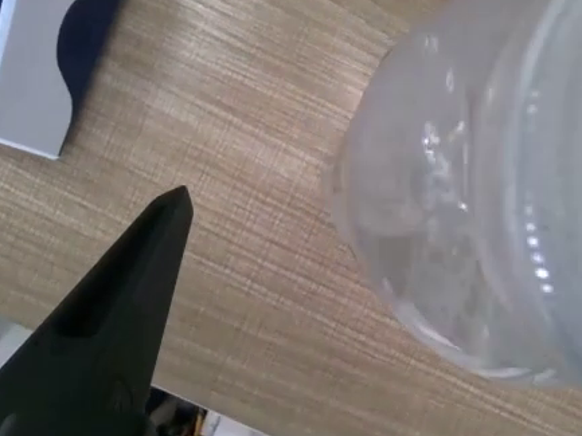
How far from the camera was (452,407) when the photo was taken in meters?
0.20

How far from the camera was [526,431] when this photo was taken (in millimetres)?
195

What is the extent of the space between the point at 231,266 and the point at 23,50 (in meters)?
0.11

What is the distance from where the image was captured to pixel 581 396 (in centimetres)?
19.5

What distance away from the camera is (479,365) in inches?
7.74

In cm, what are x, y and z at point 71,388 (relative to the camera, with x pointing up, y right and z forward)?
(-2.6, -3.4, 6.9)

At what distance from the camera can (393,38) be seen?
192 millimetres

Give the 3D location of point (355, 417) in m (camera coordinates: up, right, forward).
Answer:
(-0.094, 0.030, 0.200)

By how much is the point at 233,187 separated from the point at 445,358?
0.414 feet

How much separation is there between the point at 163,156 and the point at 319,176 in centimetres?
7.1

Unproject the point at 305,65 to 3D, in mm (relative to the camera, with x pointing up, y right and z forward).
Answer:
(69, 7, 194)

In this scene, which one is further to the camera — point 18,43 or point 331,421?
point 331,421

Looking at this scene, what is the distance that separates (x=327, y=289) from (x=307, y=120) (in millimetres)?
77

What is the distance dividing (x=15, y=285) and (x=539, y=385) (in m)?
0.25

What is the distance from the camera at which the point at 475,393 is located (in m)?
0.20

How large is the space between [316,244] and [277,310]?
3.5 centimetres

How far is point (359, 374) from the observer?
199mm

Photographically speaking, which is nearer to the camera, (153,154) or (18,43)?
(18,43)

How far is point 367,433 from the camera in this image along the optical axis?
20.0 cm

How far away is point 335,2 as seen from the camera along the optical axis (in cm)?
19.2

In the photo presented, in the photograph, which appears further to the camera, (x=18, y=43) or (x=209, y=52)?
(x=209, y=52)
